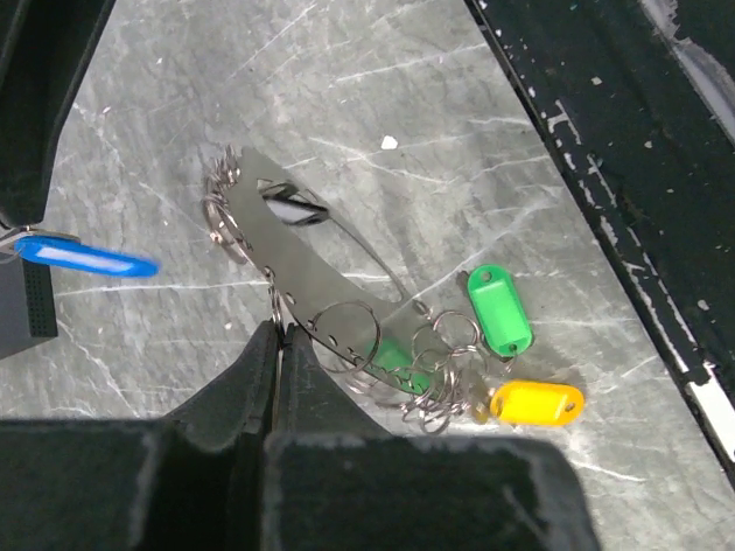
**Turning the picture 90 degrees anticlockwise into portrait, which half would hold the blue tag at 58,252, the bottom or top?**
Bottom

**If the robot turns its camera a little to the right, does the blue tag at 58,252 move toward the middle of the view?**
No

